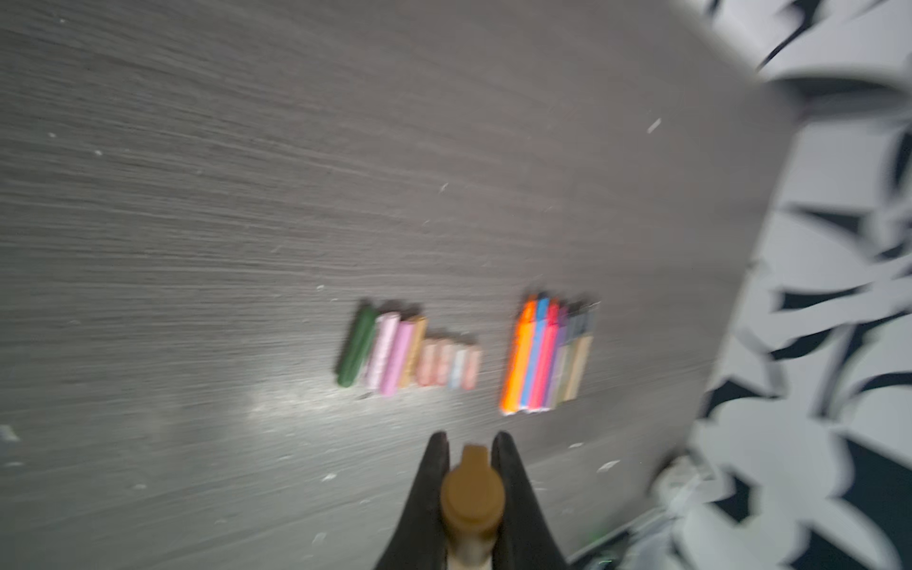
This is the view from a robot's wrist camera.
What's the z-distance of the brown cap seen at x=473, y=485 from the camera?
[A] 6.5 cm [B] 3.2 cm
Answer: [A]
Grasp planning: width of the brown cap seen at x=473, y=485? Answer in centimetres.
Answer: 1.3 cm
